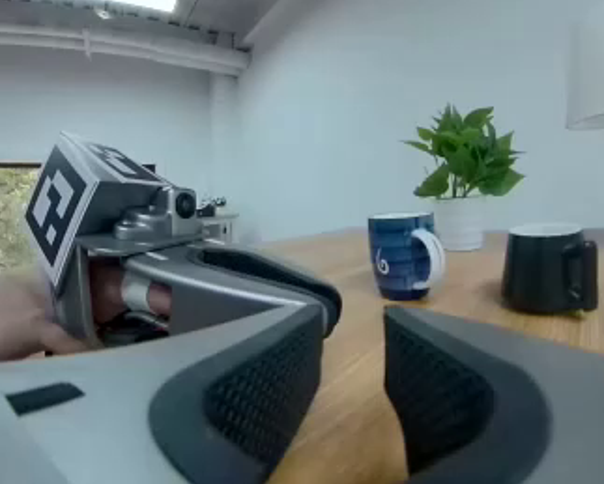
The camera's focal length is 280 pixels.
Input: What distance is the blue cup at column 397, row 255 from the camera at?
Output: roughly 0.29 m
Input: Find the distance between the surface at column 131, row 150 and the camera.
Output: roughly 2.79 m
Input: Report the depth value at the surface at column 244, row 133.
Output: roughly 2.87 m
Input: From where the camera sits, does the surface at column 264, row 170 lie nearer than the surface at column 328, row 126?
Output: no
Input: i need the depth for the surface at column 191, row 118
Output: roughly 3.04 m
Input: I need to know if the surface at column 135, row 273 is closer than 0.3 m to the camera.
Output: yes
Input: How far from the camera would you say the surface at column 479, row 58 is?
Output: roughly 0.88 m
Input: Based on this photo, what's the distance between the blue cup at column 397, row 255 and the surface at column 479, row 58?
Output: roughly 1.18 m
